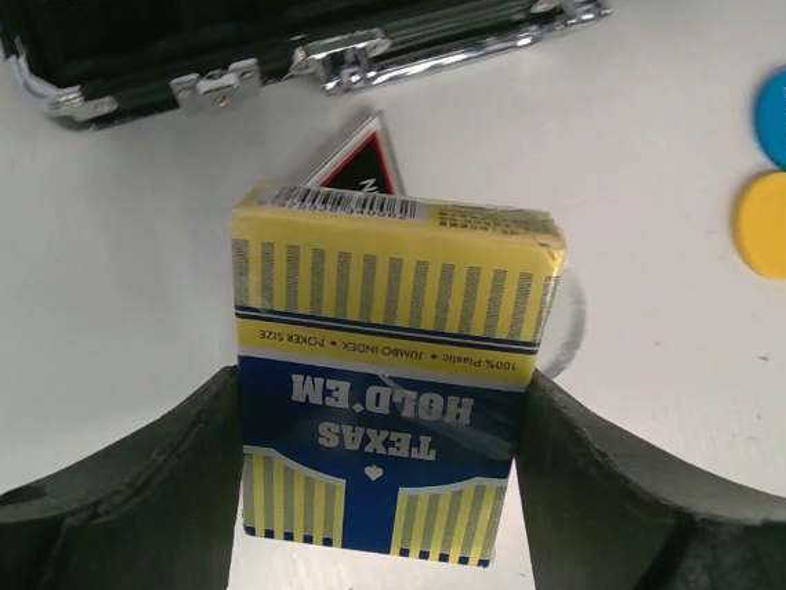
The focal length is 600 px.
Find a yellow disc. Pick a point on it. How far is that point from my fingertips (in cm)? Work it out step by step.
Where the fingertips would meet: at (383, 379), depth ~ 14.9 cm
Yellow disc: at (783, 227), depth ~ 27.4 cm
Forward = object depth - fingertip depth = 27.4 - 14.9 = 12.5 cm
Right of the fingertips ~ 18.5 cm
Down from the fingertips ~ -5.6 cm
Straight-line distance = sqrt(forward**2 + right**2 + down**2) = sqrt(12.5**2 + 18.5**2 + (-5.6)**2) = 23.0 cm
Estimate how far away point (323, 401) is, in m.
0.132
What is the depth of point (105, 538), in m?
0.067
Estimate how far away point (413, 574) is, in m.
0.241
